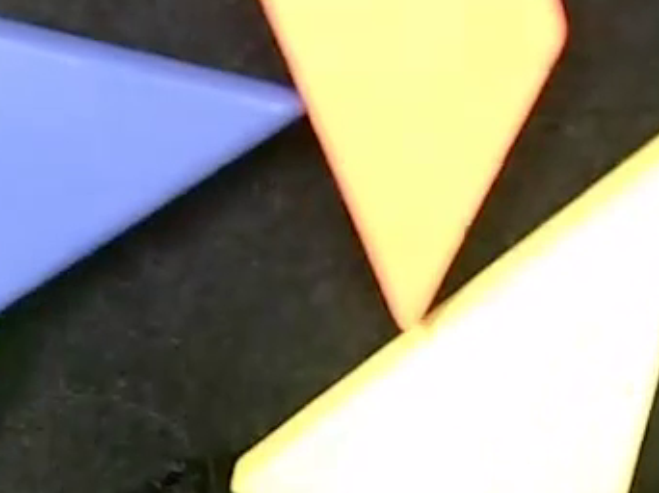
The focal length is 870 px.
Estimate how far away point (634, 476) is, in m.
0.125
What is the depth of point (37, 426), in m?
0.127
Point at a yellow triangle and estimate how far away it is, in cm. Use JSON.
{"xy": [492, 476], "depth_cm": 12.2}
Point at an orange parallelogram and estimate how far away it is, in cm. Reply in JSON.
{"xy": [405, 52], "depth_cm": 9.2}
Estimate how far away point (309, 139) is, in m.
0.105
